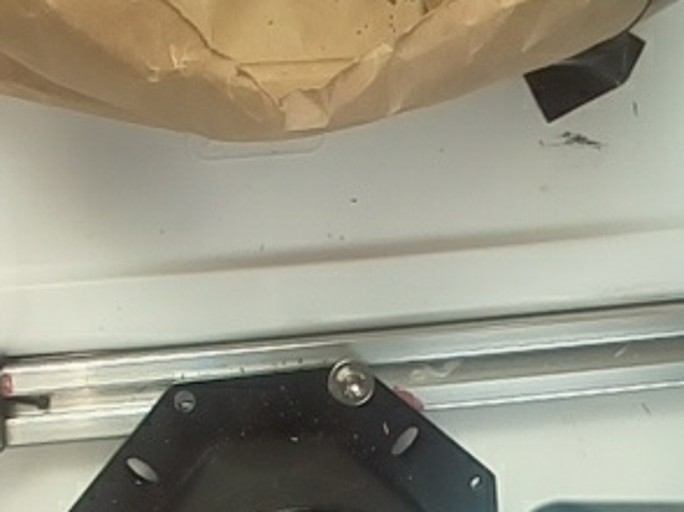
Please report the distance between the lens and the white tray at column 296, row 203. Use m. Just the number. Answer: 0.294
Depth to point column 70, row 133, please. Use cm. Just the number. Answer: 28.0
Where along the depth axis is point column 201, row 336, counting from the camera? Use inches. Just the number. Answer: 11.4
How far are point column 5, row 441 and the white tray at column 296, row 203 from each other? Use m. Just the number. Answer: 0.146
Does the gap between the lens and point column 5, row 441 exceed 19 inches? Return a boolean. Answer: false
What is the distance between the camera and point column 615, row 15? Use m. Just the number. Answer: 0.197
